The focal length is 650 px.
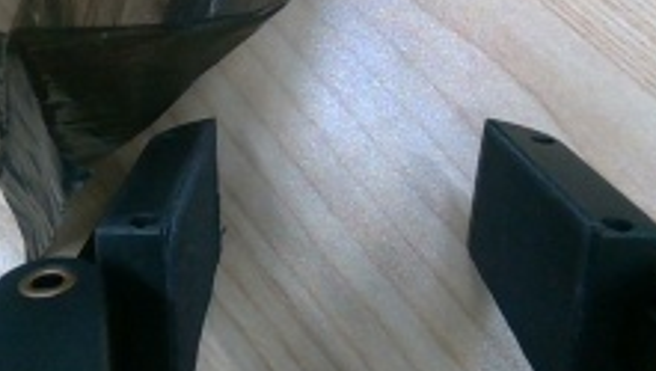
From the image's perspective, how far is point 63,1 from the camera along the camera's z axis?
0.10 m

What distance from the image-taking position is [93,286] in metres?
0.07

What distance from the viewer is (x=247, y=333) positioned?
0.346 ft

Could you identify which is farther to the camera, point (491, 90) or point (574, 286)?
point (491, 90)

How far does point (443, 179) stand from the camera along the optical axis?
116mm

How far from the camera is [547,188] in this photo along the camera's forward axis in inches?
3.01

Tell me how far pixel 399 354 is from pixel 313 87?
50mm

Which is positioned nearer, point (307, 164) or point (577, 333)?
point (577, 333)

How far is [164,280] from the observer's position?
0.223 ft

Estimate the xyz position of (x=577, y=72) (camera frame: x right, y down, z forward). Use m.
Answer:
(0.047, -0.021, 0.124)

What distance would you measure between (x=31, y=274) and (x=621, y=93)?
106 millimetres

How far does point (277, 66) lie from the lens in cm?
12.1

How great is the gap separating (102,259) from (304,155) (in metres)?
0.05

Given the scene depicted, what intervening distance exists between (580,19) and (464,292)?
0.06 m

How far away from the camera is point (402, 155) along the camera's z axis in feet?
0.38

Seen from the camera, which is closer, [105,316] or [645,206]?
[105,316]

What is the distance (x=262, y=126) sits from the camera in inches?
4.62

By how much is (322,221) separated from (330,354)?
22mm

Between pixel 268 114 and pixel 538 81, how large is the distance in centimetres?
5.1

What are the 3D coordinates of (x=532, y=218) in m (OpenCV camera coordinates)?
(0.025, 0.004, 0.080)

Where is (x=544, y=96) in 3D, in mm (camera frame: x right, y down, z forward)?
(40, -17, 122)
